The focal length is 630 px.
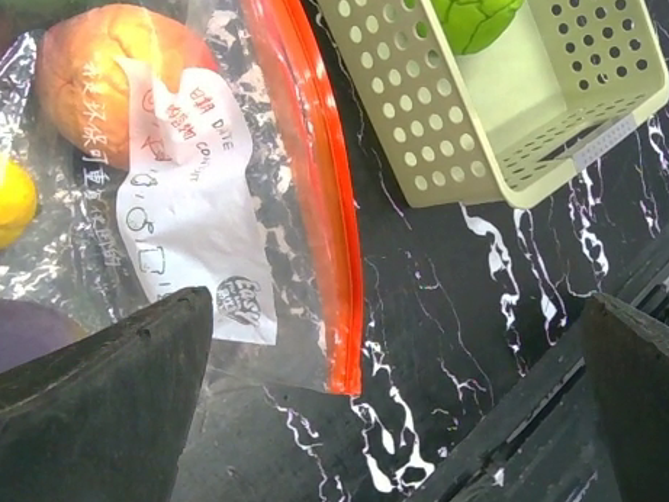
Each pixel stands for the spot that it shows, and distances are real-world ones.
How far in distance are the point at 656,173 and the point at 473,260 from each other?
0.26 meters

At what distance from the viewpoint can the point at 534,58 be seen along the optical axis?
0.45m

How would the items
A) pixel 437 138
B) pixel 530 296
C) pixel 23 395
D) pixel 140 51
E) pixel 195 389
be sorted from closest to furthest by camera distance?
pixel 23 395
pixel 195 389
pixel 140 51
pixel 437 138
pixel 530 296

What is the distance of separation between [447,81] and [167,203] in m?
0.15

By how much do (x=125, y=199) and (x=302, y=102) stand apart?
2.94 inches

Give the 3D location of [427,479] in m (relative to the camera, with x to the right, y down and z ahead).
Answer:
(0.055, 0.133, 0.366)

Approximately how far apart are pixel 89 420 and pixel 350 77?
29.3cm

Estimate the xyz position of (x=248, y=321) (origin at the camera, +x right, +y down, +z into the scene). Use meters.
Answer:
(-0.034, 0.028, 0.260)

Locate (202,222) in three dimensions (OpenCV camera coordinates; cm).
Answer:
(-4.8, -1.1, 24.0)

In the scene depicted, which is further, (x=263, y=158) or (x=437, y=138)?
(x=437, y=138)

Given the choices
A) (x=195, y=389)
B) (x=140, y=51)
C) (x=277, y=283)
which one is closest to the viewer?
(x=195, y=389)

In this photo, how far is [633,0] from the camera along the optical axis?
1.313ft

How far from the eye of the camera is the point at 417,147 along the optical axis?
34.1 centimetres

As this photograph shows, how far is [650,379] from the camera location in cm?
10.4

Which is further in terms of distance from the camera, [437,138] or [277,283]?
[437,138]

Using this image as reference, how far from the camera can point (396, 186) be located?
1.221ft

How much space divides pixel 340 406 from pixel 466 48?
222 millimetres

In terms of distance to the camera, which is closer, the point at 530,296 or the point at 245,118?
the point at 245,118

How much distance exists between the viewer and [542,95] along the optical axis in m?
0.46

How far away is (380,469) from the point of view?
347mm

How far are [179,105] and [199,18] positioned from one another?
3.6cm

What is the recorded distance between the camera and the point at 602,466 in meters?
0.45

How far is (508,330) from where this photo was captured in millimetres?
414
